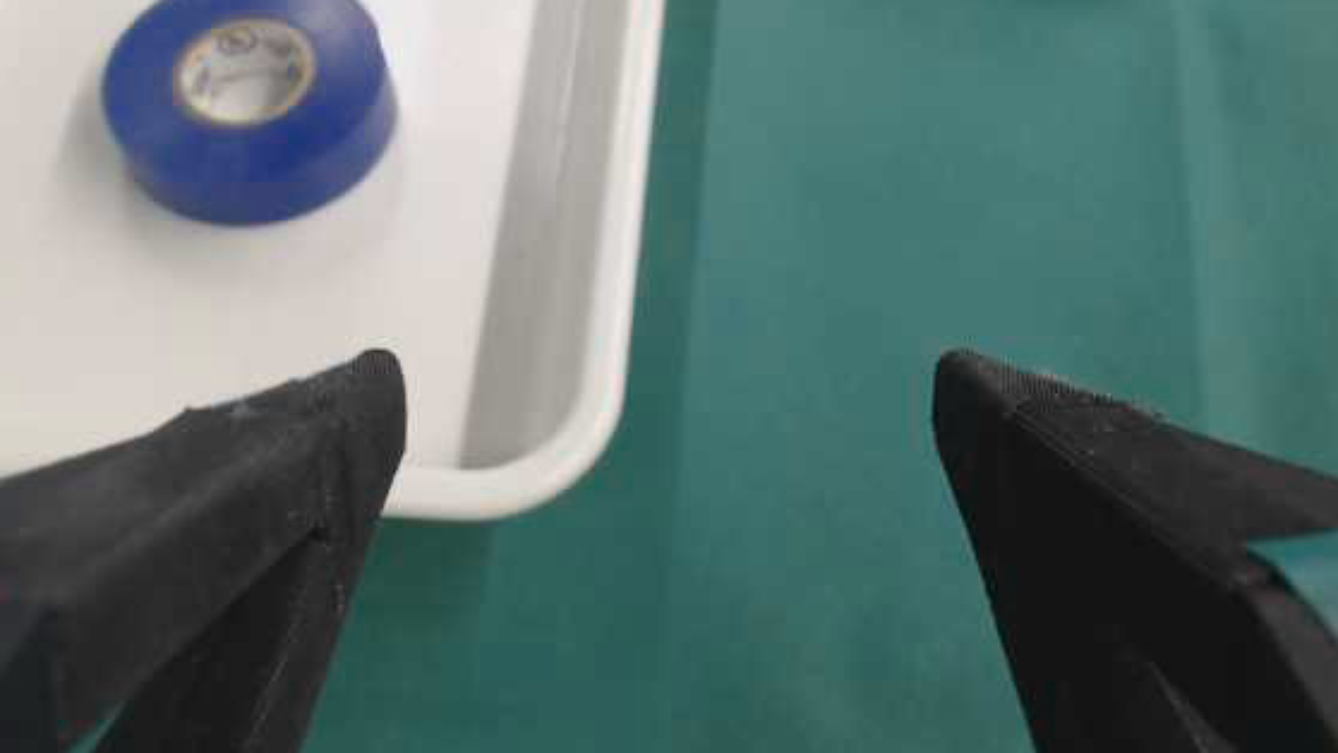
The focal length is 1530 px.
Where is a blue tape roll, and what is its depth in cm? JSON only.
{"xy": [248, 94], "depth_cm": 42.0}
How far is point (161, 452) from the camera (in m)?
0.126
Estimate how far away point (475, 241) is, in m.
0.404
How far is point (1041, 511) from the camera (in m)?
0.129
